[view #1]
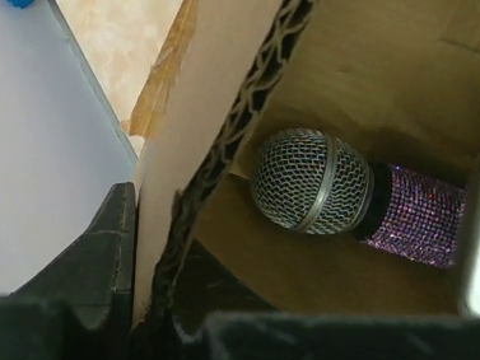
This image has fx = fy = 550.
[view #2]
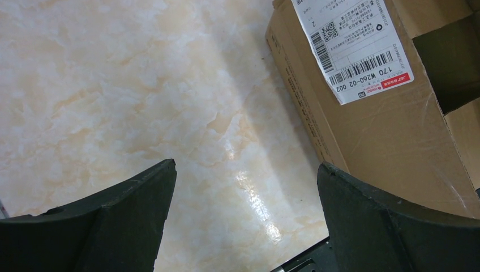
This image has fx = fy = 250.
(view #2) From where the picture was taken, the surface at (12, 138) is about 35 cm away.
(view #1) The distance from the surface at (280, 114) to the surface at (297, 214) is 6 cm.
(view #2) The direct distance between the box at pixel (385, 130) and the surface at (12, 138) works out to 48 cm.
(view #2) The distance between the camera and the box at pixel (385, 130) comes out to 23 cm.
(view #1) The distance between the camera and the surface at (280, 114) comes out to 28 cm.
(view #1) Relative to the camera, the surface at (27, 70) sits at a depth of 57 cm.
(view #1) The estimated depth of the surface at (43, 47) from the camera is 60 cm.
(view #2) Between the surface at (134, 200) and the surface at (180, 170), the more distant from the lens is the surface at (180, 170).
